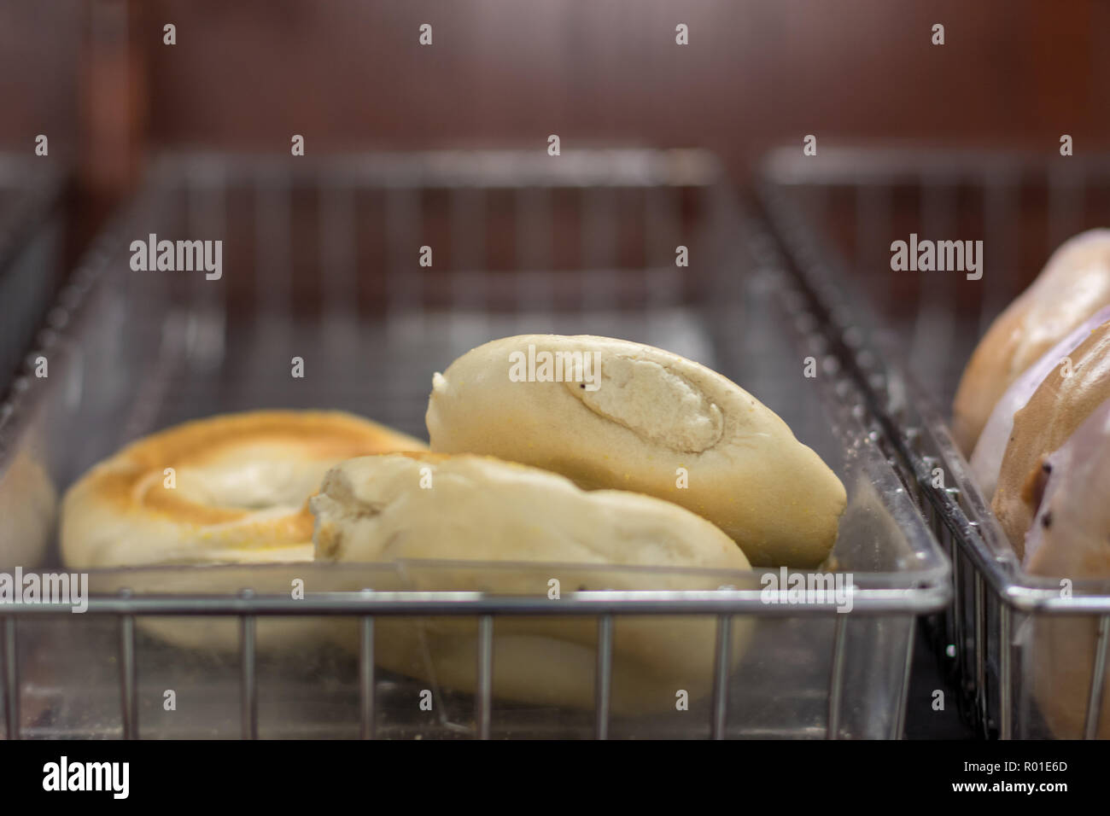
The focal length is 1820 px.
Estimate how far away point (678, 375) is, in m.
0.450
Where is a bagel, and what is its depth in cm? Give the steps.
Position in the image: (540, 553)
Edge pixels: (314, 497), (744, 646)
Size in the image = sqrt((744 - 314)^2 + (646 - 497)^2) = 455 px
Real size: about 10.5 cm
Distance = focal length * real size / size in the image = 1820 * 10.5 / 455 = 42.0 cm
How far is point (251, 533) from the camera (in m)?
0.531
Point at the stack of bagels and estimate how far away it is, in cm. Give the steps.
Position in the image: (494, 502)
Edge pixels: (67, 502), (844, 508)
Size in the image = sqrt((844 - 67)^2 + (508 - 502)^2) = 777 px
Real size: about 18.9 cm
Distance = focal length * real size / size in the image = 1820 * 18.9 / 777 = 44.3 cm
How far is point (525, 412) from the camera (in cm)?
44.1
